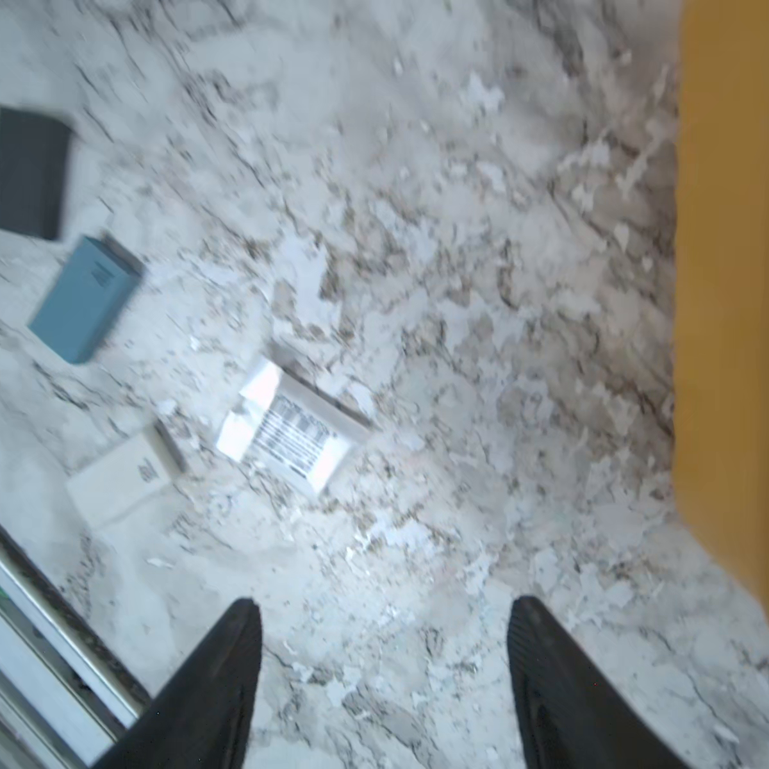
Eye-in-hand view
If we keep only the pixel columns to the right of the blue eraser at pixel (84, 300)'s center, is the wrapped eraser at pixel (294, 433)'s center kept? yes
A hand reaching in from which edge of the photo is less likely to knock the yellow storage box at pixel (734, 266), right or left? left
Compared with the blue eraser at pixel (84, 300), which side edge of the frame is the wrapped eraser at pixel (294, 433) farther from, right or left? left
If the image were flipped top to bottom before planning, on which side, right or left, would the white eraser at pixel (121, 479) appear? left
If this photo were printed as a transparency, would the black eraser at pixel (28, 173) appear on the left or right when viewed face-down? right
